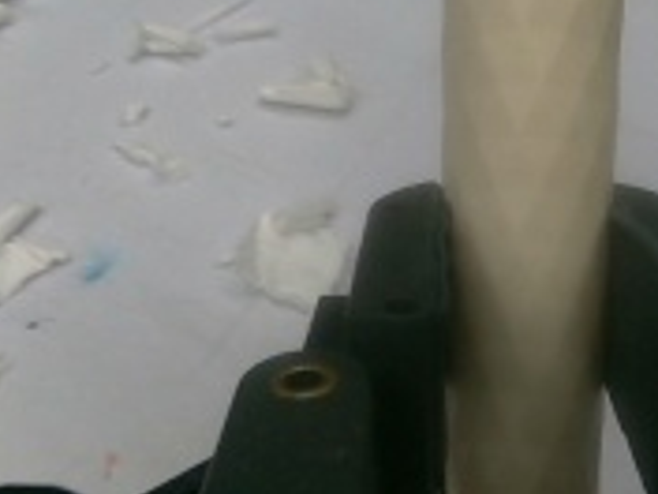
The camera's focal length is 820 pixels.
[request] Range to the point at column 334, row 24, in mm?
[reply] 299 mm
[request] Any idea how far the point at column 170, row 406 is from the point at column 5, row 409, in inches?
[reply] 1.6 in
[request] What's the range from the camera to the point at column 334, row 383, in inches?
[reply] 2.9 in
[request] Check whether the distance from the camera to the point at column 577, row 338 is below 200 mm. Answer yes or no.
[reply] yes
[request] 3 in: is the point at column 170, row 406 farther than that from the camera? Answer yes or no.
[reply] yes
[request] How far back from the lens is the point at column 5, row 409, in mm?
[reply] 215 mm
